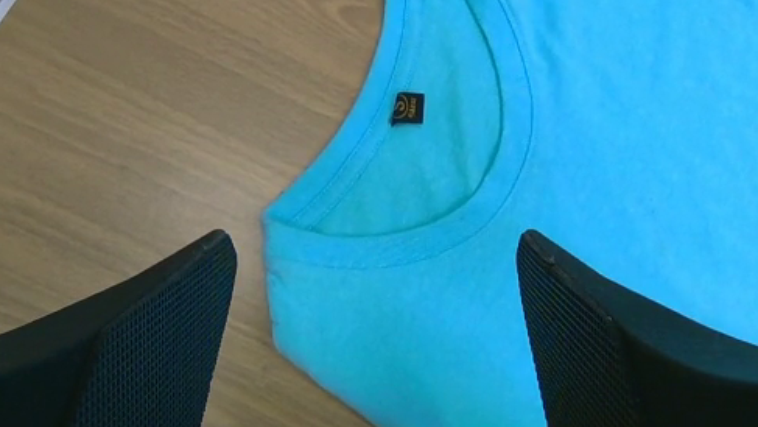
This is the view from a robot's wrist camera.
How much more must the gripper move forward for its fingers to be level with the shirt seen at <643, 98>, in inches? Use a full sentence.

For the fingertips to be even with the shirt seen at <643, 98>, the arm must advance 7.0in.

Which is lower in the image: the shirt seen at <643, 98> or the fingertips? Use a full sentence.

In the image, the fingertips appear lower than the shirt seen at <643, 98>.

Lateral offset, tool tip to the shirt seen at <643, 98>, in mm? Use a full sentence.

The lateral shift required before the jaws line up with the shirt seen at <643, 98> is 150mm right.

